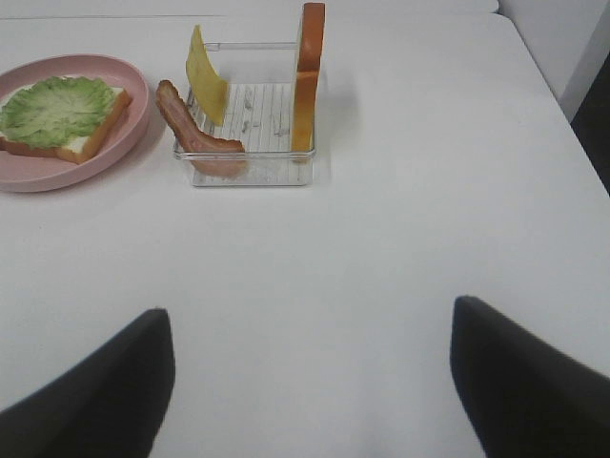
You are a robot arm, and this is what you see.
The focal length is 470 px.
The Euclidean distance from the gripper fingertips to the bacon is 14.2in.
